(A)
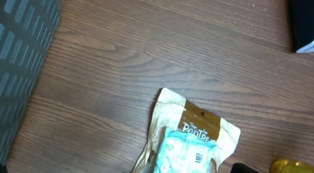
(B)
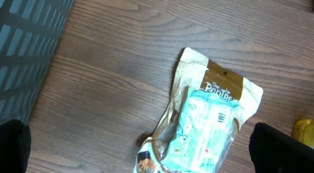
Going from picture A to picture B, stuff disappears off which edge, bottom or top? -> top
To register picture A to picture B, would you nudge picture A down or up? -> up
